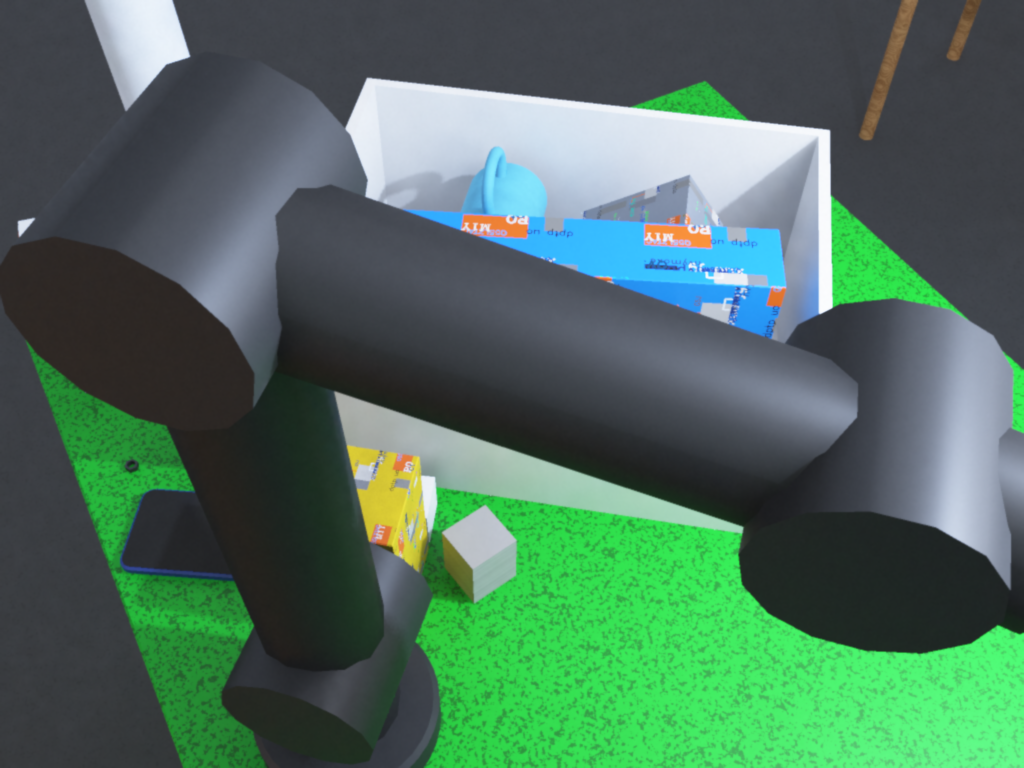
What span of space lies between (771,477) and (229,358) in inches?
7.80

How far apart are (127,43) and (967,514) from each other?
666mm

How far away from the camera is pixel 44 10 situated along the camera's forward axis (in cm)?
253.0

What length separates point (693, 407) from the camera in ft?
1.29

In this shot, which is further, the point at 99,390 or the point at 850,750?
the point at 850,750

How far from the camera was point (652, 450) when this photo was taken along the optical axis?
399 millimetres

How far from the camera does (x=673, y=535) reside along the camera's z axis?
86.4 cm

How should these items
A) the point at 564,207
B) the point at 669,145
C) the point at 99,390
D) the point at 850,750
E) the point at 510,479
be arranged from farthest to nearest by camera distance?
the point at 564,207 → the point at 669,145 → the point at 510,479 → the point at 850,750 → the point at 99,390

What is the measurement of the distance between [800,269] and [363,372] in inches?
23.65

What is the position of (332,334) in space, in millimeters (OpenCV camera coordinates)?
(-63, -17, 385)

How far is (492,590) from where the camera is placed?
831mm

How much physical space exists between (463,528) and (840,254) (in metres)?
0.50

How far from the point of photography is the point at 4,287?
1.238 feet

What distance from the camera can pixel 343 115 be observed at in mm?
2294

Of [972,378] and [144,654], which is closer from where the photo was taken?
[972,378]

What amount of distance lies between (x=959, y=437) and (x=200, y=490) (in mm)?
320

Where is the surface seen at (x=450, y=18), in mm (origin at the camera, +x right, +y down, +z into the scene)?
(-142, -847, 2523)

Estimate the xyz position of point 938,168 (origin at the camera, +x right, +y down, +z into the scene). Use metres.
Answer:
(0.862, -0.436, 2.202)

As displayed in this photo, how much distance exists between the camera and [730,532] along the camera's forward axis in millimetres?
866

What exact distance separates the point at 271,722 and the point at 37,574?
3.627 feet

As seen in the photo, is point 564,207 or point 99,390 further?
point 564,207

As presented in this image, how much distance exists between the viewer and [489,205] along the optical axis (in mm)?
898

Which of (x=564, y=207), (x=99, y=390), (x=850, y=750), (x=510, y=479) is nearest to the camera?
(x=99, y=390)
